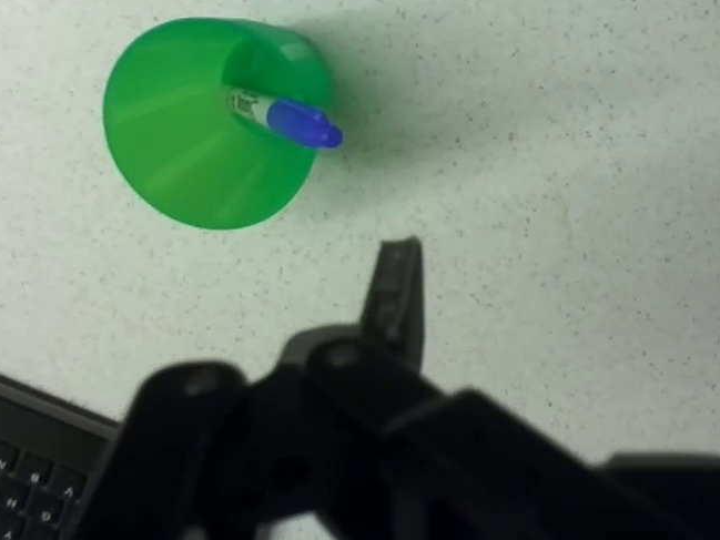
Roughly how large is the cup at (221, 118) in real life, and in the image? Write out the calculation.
Real span: about 7.8 cm
Opposite edges: (221, 19), (221, 230)
Span in the image = 230 - 19 = 211 px
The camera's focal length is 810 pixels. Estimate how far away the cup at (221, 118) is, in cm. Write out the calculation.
Depth = focal length * real span / span in the image = 810 * 7.8 / 211 = 29.9 cm
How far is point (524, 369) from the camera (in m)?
0.404
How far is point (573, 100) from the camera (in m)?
0.361
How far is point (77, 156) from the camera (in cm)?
39.3
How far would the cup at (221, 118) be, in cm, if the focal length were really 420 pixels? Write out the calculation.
Depth = focal length * real span / span in the image = 420 * 7.8 / 211 = 15.5 cm
